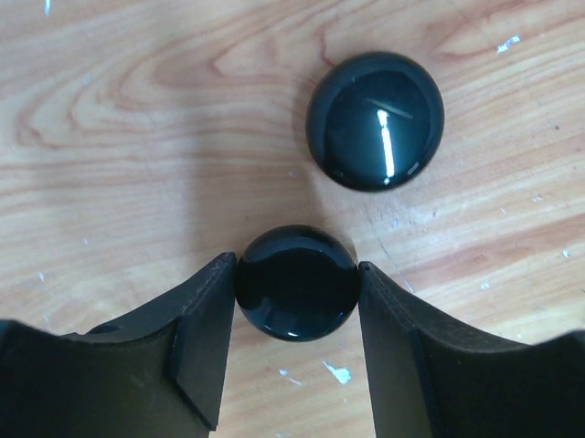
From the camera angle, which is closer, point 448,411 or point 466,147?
point 448,411

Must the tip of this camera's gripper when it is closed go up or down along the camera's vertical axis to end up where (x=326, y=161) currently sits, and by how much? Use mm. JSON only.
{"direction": "up", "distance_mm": 40}

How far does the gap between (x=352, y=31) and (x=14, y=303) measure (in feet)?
0.58

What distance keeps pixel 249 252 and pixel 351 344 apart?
0.237 feet

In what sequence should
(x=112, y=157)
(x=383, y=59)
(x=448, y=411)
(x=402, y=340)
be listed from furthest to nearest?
1. (x=112, y=157)
2. (x=383, y=59)
3. (x=402, y=340)
4. (x=448, y=411)

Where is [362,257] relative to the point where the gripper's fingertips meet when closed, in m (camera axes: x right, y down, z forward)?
(0.029, -0.003, 0.007)

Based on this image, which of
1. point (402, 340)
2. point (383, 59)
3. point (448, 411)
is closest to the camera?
point (448, 411)

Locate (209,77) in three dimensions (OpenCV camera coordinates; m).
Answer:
(-0.032, -0.053, 0.130)

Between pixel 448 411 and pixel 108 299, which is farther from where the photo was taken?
pixel 108 299

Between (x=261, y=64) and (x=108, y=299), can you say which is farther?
(x=108, y=299)

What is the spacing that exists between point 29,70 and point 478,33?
16.4 cm

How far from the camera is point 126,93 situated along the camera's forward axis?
0.13 m

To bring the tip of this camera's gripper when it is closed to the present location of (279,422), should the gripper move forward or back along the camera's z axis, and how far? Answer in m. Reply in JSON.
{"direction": "forward", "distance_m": 0.032}

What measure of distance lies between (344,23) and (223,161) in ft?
0.22

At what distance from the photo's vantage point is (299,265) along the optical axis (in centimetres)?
13.2

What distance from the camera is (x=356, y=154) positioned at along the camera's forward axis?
124 millimetres

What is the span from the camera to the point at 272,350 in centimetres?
16.8

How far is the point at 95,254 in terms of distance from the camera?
0.15m

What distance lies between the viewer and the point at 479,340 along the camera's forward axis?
6.9cm

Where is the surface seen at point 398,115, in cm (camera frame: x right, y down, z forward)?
(3.4, -3.6, 12.0)

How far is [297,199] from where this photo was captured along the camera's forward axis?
0.481 ft

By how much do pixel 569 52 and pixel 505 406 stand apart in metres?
0.15

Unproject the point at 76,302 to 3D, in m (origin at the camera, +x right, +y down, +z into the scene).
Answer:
(-0.096, 0.035, 0.153)

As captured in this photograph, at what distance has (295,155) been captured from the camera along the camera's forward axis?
0.14 metres

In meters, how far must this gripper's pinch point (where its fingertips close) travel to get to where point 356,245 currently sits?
0.03

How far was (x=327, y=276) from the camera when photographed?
0.438 ft

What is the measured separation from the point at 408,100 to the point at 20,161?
0.14 meters
